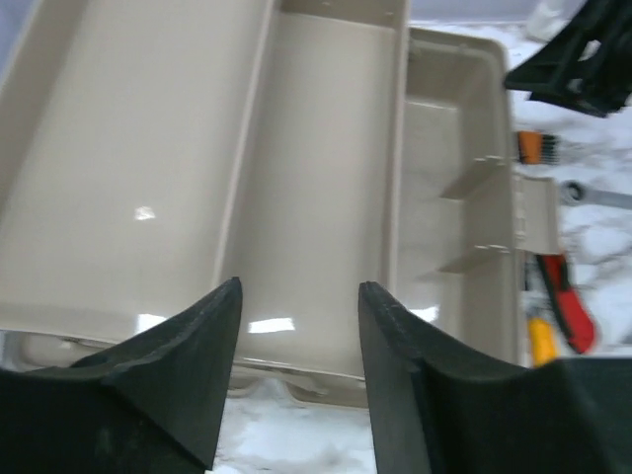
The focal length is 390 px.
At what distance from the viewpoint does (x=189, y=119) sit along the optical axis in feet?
0.96

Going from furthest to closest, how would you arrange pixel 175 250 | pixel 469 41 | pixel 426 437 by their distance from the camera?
1. pixel 469 41
2. pixel 175 250
3. pixel 426 437

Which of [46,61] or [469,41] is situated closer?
[46,61]

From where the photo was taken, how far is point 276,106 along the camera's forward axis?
366 mm

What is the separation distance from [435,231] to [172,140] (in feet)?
1.10

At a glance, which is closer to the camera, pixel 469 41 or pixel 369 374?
pixel 369 374

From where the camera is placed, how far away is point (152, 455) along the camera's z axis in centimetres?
7.0

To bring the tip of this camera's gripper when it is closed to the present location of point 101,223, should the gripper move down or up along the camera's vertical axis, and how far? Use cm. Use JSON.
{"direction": "up", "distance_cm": 3.1}

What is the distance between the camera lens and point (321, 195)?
13.38 inches

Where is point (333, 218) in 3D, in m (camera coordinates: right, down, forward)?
(0.013, -0.020, 0.334)

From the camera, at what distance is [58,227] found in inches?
10.35

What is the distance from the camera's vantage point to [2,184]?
25.7cm

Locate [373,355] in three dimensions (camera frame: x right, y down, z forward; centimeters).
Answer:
(1.5, 3.2, 10.7)

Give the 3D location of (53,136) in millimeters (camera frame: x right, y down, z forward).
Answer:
(-198, -78, 285)

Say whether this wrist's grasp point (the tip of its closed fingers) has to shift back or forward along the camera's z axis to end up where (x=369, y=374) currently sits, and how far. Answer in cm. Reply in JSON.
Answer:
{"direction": "back", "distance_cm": 3.3}

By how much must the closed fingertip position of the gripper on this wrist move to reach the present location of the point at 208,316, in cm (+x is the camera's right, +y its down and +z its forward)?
(-2.3, 0.1, -4.6)

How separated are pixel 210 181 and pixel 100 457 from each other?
0.24 m

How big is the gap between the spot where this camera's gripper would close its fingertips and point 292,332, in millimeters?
160

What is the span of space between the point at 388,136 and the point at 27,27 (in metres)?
0.29

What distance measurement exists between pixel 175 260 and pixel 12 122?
0.14 m

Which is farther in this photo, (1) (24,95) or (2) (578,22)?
(2) (578,22)

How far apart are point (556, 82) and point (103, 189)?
1.355 feet

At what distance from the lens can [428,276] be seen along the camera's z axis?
1.550 ft

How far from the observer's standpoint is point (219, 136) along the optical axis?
0.29 meters

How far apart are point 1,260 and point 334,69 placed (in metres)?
0.32

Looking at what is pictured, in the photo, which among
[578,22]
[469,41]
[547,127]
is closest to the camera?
[578,22]

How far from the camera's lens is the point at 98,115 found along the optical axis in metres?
0.29
